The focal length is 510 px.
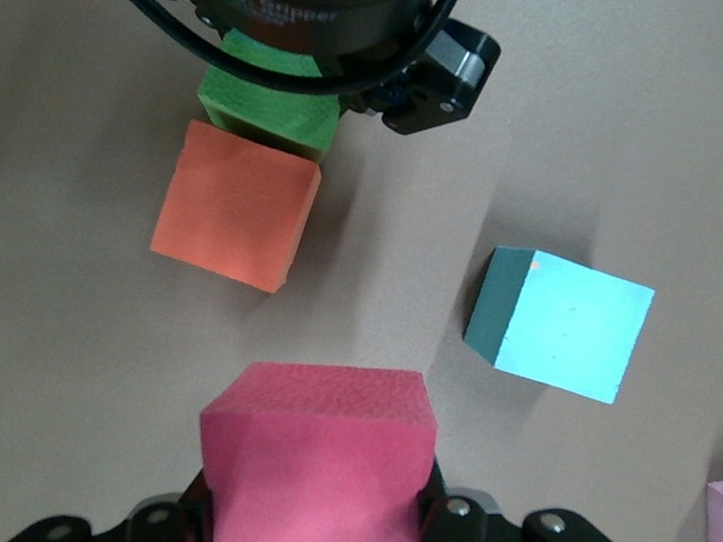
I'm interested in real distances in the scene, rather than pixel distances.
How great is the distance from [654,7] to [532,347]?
0.213 meters

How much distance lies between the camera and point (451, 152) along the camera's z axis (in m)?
0.289

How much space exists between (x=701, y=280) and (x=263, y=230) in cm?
25.9

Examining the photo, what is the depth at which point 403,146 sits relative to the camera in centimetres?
28.7

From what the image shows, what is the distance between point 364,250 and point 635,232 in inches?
6.28

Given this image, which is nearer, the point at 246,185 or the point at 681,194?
the point at 246,185

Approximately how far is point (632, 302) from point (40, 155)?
0.314 m

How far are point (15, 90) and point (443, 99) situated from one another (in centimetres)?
24.2

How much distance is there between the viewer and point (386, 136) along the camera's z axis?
286 mm

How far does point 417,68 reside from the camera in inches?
6.30

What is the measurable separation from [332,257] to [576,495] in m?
0.206

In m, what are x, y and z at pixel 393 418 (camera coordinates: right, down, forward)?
(0.008, 0.035, 0.122)

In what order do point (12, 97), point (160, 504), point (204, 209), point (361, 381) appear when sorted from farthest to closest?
point (12, 97)
point (204, 209)
point (361, 381)
point (160, 504)

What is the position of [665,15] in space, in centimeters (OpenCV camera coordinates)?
(17.4, -14.7, 29.2)

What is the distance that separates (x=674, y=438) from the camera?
0.309 m

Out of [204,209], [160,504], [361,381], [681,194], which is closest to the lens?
[160,504]

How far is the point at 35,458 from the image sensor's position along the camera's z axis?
286 mm

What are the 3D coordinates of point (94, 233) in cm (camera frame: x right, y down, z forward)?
(-14.7, -2.1, 27.9)

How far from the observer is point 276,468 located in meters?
0.119

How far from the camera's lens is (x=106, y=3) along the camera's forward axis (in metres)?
0.272

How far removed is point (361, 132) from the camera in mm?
285

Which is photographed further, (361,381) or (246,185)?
(246,185)

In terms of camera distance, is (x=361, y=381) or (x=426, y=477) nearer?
(x=426, y=477)
